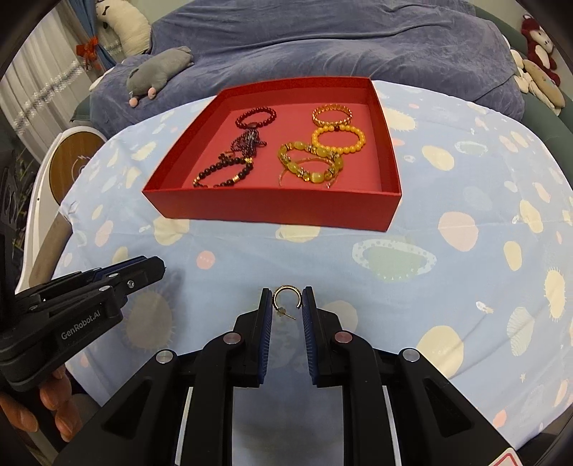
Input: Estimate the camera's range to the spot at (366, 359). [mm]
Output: 61
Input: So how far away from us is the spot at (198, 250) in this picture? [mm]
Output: 205
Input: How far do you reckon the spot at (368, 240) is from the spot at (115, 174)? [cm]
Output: 46.3
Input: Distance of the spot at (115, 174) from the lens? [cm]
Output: 33.4
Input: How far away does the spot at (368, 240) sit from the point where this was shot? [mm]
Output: 180
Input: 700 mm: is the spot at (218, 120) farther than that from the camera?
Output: No.
